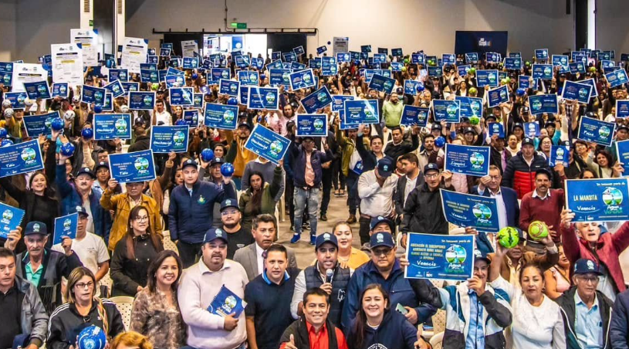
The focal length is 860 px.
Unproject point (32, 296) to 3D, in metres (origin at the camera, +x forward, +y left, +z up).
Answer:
(5.93, 1.99, -0.86)

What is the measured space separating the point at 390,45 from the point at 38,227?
123 feet

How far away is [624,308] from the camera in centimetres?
617

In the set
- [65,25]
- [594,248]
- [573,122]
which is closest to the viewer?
[594,248]

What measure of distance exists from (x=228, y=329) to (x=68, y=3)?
31.3 meters

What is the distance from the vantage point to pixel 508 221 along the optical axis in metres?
9.71

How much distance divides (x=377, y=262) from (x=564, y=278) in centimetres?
198

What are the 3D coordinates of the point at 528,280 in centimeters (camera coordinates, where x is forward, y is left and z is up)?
(620, -151, -75)

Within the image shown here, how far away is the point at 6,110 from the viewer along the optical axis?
51.3 ft

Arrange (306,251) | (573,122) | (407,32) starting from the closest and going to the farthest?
1. (306,251)
2. (573,122)
3. (407,32)

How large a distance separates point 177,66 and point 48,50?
10.9 meters

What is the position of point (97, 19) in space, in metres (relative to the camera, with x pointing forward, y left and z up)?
(36.10, 9.14, 6.53)

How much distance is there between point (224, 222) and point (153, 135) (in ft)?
10.5

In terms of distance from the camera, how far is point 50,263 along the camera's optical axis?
270 inches

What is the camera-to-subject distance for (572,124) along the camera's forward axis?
17.8 meters

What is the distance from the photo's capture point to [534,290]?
6.21 meters

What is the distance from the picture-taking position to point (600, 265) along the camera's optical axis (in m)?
6.84

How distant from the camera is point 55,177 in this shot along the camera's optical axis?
966 cm

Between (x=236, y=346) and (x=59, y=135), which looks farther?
(x=59, y=135)

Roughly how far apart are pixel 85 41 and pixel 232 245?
702 inches

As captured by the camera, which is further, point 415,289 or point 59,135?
point 59,135

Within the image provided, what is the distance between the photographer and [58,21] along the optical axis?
115 feet

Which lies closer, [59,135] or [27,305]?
[27,305]
